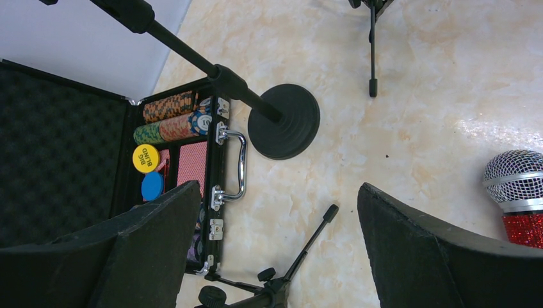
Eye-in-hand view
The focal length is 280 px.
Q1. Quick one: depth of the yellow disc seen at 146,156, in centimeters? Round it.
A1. Approx. 48 cm

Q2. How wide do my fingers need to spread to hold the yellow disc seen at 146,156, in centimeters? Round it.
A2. Approx. 5 cm

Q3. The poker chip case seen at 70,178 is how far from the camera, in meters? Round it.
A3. Approx. 0.45 m

